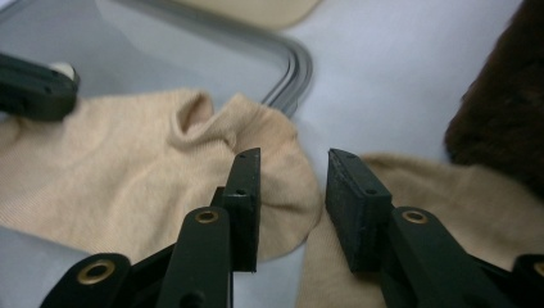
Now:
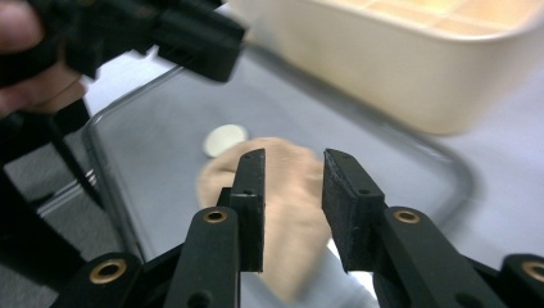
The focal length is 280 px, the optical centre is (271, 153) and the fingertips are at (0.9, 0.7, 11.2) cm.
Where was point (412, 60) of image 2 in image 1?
out of view
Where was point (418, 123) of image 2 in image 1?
[259, 19]
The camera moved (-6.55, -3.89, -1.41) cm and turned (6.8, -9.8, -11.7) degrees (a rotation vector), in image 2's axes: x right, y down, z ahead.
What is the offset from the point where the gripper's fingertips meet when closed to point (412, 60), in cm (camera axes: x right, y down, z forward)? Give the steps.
Match in image 1: out of view, so can't triangulate
Depth ≈ 15.9 cm
Right of the camera = (x - centre x) * depth / focal length = (412 - 271) * 15.9 / 280 = 8.0 cm
Down from the camera = (y - centre y) * depth / focal length = (60 - 153) * 15.9 / 280 = -5.3 cm
Offset = (right, down, depth) - fingertips = (8.0, -5.3, 15.9) - (0.9, 0.7, 11.2) = (7.1, -6.0, 4.7) cm
Between the fingers? no
